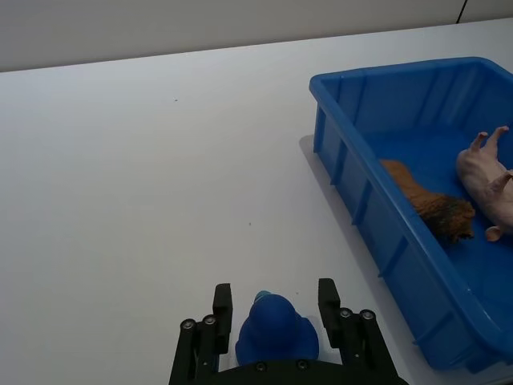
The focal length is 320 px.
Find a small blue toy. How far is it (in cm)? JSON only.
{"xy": [275, 333], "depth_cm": 14.7}
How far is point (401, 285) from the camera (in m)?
0.198
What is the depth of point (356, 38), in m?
0.526
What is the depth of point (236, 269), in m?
0.231
